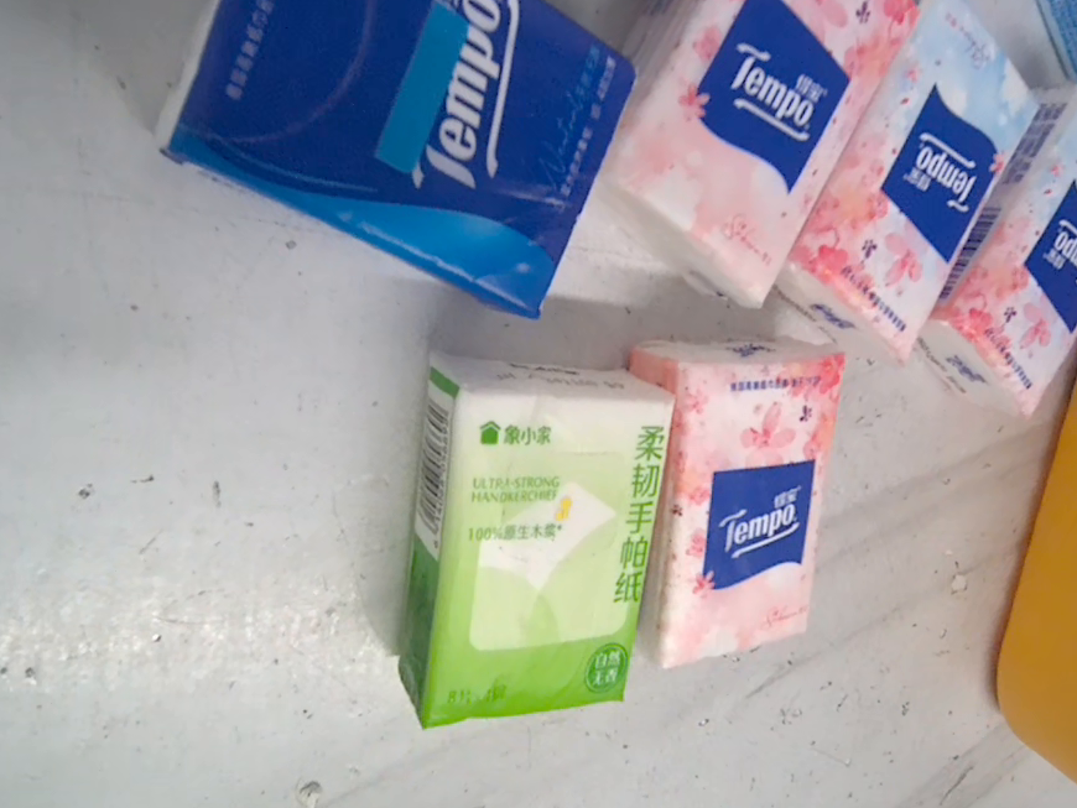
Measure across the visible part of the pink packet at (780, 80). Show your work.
Physical span ≈ 5.2 cm
Opposite edges: (646, 8), (858, 123)
Span in pixels = √((858 − 646)² + (123 − 8)²) = 241 px
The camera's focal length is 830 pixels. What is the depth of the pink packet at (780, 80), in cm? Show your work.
Distance = focal length × physical span / span in pixels = 830 × 5.2 / 241 = 17.9 cm
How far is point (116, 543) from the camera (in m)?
0.168
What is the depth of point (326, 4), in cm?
13.3
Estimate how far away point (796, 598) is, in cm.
22.1
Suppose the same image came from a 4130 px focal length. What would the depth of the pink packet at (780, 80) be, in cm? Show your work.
Distance = focal length × physical span / span in pixels = 4130 × 5.2 / 241 = 89.1 cm
